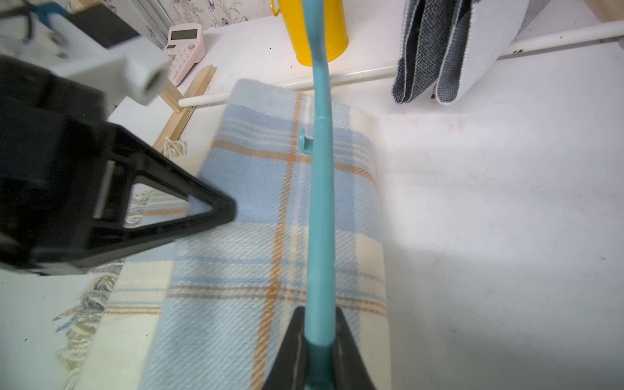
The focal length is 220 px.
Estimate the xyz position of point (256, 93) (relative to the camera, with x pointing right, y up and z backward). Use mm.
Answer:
(-56, 90, -210)

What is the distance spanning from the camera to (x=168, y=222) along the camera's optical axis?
12.5 centimetres

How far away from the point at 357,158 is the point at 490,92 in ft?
0.56

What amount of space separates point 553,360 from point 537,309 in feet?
0.09

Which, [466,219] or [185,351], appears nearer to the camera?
[185,351]

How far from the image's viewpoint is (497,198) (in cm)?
18.2

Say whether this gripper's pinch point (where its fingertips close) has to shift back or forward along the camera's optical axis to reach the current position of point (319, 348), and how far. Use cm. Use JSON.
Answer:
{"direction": "back", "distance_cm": 2.6}

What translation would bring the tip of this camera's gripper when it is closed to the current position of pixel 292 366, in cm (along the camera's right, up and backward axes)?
(-0.7, 0.3, 3.0)

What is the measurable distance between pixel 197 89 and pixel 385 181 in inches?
15.07

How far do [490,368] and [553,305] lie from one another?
5.7 centimetres

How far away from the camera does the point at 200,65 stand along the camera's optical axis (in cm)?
47.7

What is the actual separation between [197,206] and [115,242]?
53 millimetres

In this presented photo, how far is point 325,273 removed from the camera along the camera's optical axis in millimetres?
79

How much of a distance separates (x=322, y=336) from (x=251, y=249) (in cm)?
8.9

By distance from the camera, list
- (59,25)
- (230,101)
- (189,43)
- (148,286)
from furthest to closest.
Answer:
(189,43), (148,286), (230,101), (59,25)

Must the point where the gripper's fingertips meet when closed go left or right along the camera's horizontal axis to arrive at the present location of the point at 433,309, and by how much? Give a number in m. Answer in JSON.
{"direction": "right", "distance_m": 0.086}

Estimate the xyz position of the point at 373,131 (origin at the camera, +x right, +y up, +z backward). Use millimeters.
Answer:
(69, 68, -253)

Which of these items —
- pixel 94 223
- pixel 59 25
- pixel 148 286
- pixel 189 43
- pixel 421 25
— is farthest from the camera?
pixel 189 43

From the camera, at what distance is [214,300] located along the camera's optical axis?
5.23 inches

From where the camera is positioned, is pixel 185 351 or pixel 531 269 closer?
pixel 185 351

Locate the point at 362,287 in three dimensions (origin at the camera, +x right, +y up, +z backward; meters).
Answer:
(0.033, -0.060, -0.149)

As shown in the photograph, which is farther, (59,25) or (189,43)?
(189,43)

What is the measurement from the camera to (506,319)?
5.74 inches

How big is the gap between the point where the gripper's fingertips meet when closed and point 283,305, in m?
0.04

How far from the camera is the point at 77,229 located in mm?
91

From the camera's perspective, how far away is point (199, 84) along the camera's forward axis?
16.30 inches

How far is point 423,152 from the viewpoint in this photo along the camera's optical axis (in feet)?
0.73
